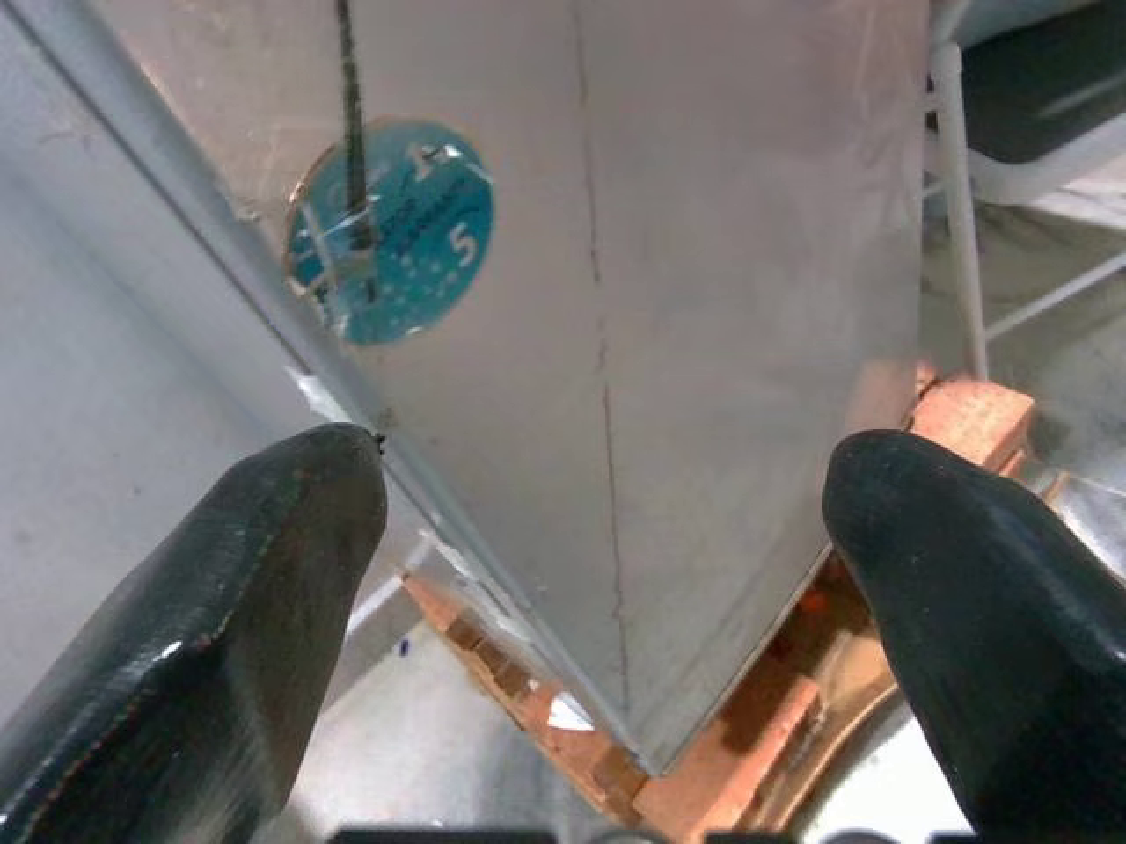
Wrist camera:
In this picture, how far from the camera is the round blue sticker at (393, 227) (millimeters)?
About 223 millimeters.

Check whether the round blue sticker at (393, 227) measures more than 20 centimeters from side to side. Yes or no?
no

